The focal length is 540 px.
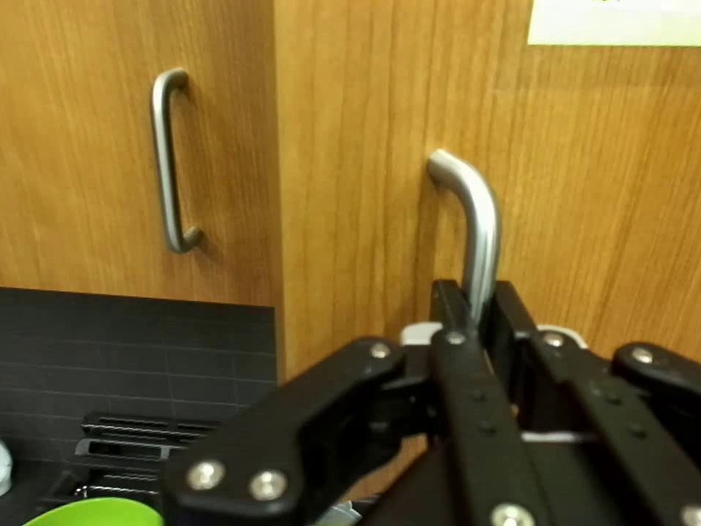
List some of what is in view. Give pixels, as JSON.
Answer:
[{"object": "door", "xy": [570, 183]}, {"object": "yellow note", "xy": [624, 23]}]

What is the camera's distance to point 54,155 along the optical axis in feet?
1.070

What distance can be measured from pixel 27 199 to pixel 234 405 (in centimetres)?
50.8

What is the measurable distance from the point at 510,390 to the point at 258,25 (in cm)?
22.7

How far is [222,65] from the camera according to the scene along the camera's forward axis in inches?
11.39

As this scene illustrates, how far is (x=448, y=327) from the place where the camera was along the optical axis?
0.137m

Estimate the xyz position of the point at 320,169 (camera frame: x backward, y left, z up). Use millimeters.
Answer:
(-177, 10, 31)

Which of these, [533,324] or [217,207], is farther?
[217,207]

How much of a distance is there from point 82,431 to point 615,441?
0.898 meters

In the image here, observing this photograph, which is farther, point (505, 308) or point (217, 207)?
point (217, 207)

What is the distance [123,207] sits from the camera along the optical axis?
33.7 centimetres

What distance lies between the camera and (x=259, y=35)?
0.280 metres

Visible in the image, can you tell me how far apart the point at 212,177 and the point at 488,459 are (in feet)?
0.895

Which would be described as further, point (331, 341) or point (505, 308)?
point (331, 341)

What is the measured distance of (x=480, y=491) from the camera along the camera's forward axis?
0.072m

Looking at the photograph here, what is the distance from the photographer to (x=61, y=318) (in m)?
0.743

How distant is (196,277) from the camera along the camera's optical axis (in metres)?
0.354

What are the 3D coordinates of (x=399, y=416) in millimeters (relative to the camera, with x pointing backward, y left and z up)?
(-120, -11, -34)
